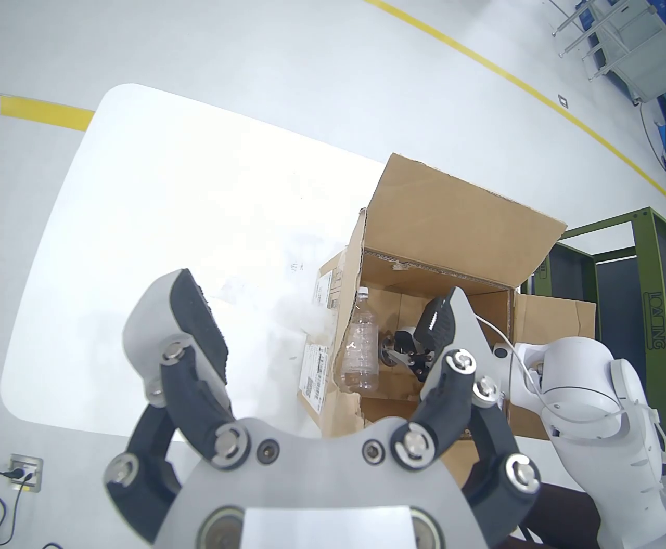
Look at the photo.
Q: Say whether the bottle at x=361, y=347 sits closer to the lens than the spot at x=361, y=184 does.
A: yes
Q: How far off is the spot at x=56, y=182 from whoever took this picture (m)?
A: 0.87 m
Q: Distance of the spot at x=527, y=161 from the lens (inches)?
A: 67 in
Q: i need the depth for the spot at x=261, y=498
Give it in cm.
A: 5 cm
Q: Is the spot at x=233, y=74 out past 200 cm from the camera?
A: no
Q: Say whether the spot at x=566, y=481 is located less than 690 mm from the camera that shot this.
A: no
